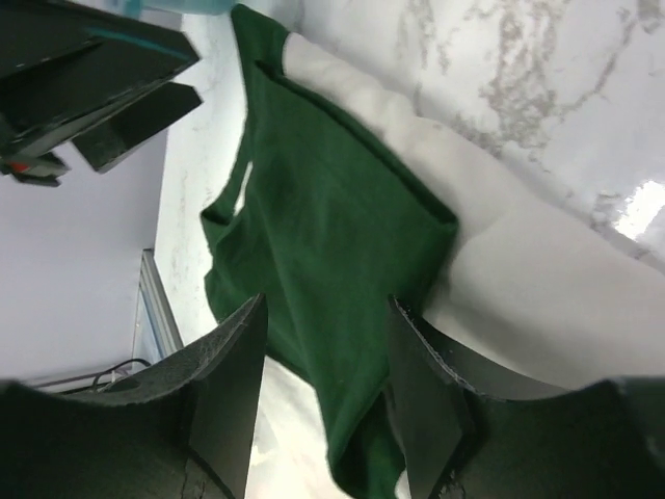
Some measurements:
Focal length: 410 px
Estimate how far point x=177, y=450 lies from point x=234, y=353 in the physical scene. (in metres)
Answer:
0.036 metres
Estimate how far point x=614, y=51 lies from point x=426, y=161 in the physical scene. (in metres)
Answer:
0.064 metres
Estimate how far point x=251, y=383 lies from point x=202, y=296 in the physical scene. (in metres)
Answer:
0.332 metres
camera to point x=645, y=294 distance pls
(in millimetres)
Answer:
112 millimetres
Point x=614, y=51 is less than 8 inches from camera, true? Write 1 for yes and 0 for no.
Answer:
1
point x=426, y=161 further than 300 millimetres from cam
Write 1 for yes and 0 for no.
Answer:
0
